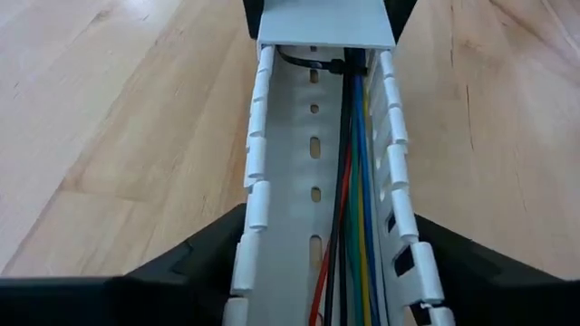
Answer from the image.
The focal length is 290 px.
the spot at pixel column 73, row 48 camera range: 179 mm.
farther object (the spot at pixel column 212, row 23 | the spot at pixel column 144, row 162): The spot at pixel column 212, row 23.
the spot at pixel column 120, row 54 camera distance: 179 mm.
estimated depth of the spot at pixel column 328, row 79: 162 mm.
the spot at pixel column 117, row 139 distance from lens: 150 mm.
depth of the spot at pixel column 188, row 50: 186 mm.
